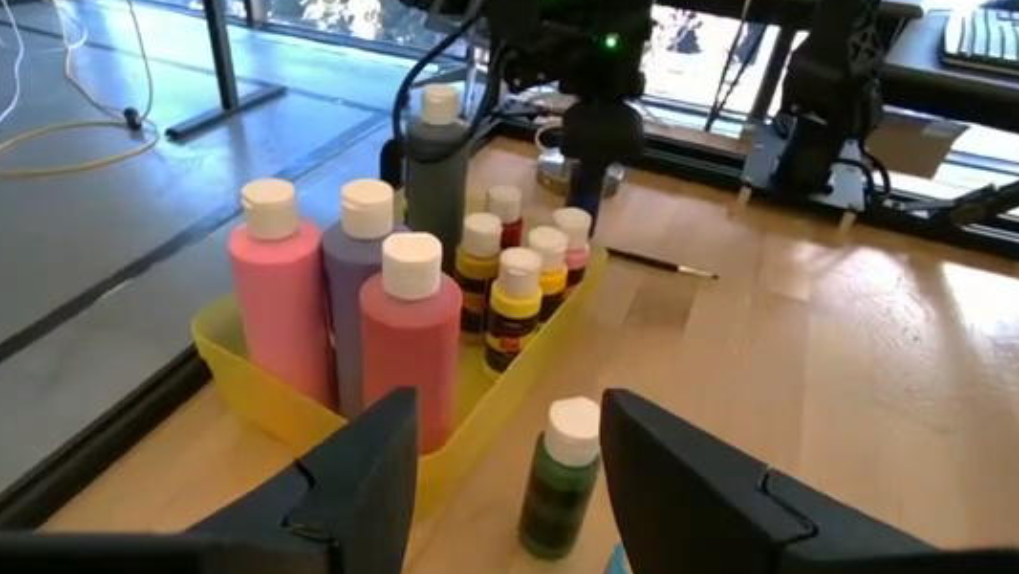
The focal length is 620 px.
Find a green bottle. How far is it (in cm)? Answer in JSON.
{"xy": [561, 477], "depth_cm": 29.9}
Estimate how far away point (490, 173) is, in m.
0.71
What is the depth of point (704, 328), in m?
0.51
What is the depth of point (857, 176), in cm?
68.7
